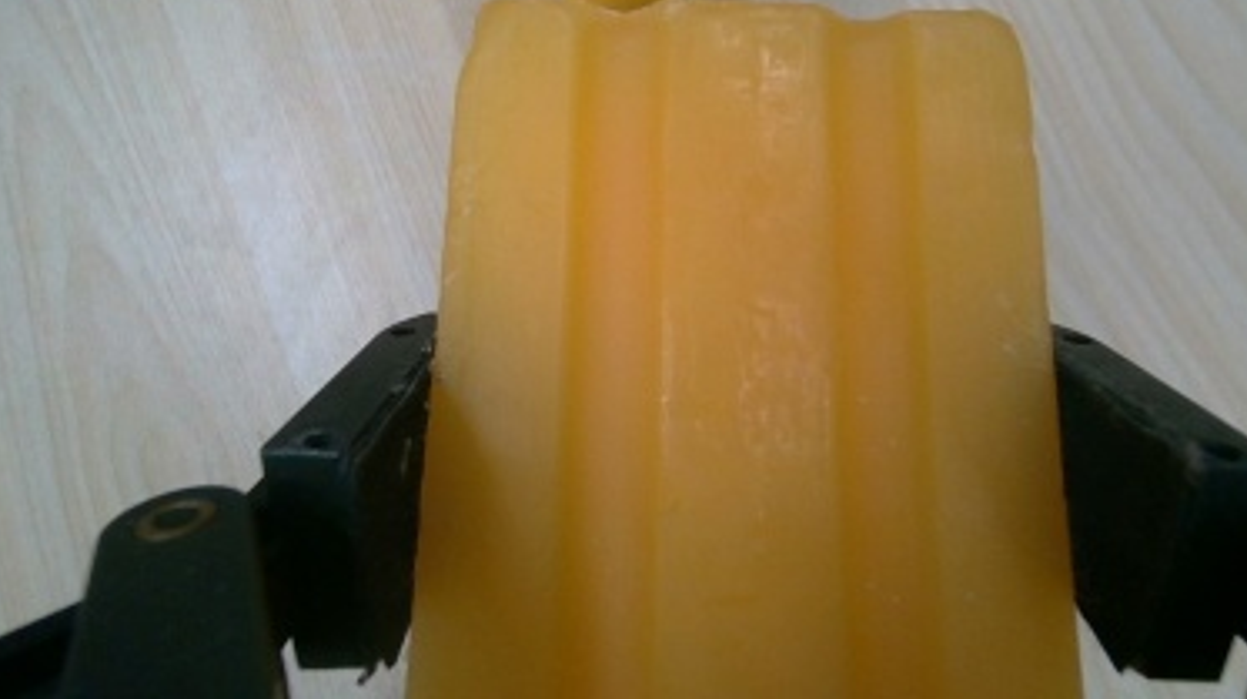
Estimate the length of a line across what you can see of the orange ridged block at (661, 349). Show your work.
Real span ≈ 6.6 cm
Opposite edges: (439, 349), (1048, 349)
Span in pixels = 1048 - 439 = 609 px
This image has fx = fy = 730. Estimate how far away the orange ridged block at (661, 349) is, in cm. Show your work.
Distance from the camera = focal length × real span / span in pixels = 730 × 6.6 / 609 = 7.9 cm
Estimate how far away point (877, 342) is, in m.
0.078
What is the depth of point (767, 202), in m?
0.080
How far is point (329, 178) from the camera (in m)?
0.183
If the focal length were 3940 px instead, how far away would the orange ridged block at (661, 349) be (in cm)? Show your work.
Distance from the camera = focal length × real span / span in pixels = 3940 × 6.6 / 609 = 42.7 cm
